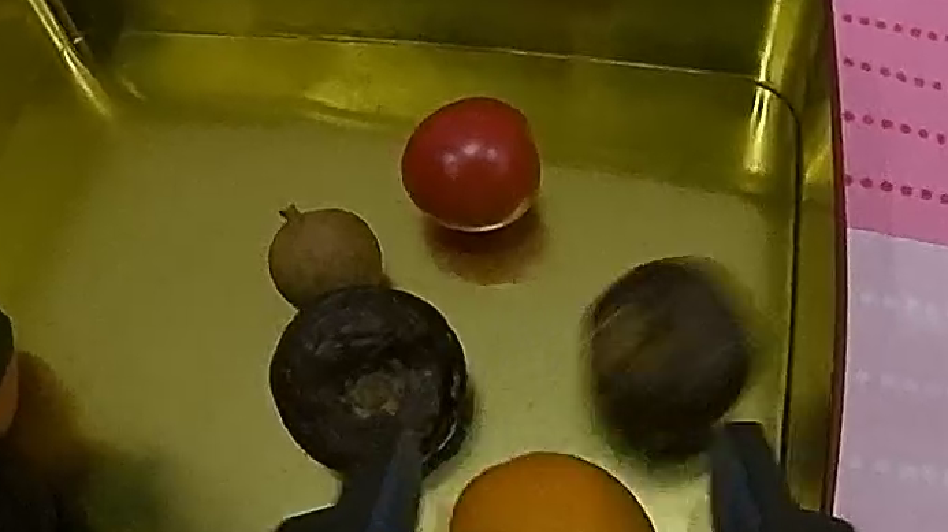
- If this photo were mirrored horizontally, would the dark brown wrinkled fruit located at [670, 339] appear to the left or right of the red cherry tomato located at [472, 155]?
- left
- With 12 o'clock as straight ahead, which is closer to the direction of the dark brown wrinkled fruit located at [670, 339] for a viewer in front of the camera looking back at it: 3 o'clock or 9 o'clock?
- 9 o'clock
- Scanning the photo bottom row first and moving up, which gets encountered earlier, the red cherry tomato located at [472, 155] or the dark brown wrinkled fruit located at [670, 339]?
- the dark brown wrinkled fruit
